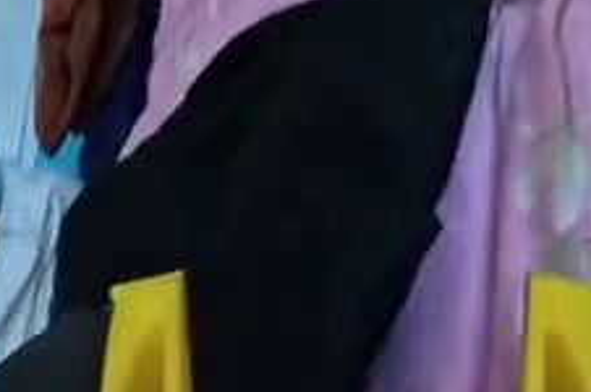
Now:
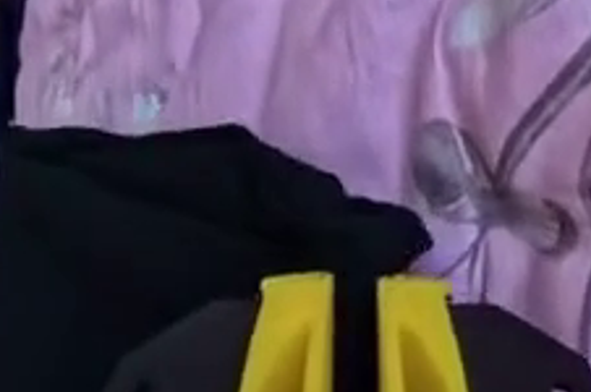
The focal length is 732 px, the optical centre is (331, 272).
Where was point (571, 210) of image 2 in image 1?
out of view
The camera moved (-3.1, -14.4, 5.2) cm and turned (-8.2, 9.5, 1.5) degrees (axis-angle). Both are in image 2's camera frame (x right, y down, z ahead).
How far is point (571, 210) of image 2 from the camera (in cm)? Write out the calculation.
Match in image 1: out of view, so can't triangulate
Depth ≈ 20.3 cm
